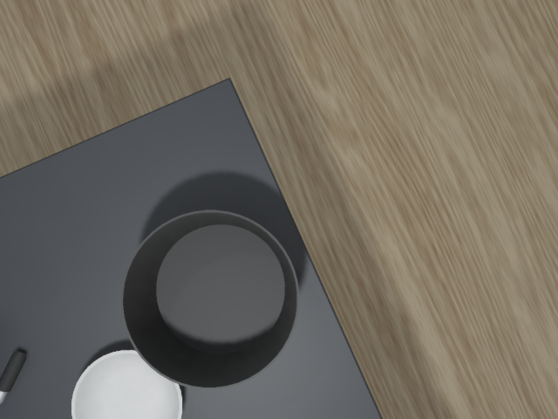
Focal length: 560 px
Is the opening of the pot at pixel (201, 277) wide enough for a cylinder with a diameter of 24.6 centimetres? Nope.
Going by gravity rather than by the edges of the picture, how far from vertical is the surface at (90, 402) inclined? 44°.
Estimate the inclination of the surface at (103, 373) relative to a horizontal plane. 46°.
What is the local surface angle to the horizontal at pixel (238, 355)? 83°.
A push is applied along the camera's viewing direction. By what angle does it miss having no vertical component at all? 87°.
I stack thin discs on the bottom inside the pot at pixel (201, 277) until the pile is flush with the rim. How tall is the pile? 9.3 centimetres.
